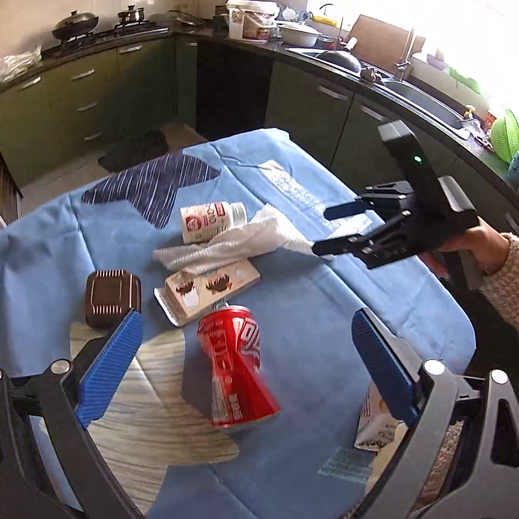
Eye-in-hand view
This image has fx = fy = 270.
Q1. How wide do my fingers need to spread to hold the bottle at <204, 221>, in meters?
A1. Approximately 0.042 meters.

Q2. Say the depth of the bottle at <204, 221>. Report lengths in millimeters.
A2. Approximately 323 millimeters.

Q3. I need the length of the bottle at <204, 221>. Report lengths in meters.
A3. Estimated 0.082 meters.

